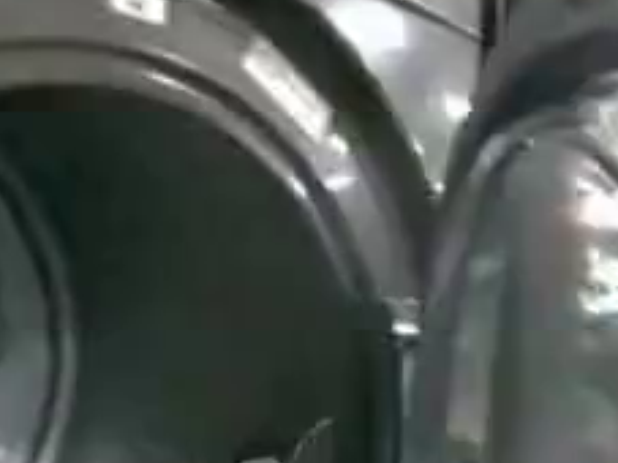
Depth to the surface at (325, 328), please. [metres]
Around 0.582 metres
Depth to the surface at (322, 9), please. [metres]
Around 0.556 metres
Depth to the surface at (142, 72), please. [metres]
Around 0.497 metres
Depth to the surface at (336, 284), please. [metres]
Around 0.570 metres
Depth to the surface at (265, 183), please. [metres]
Around 0.538 metres
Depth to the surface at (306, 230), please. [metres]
Around 0.553 metres
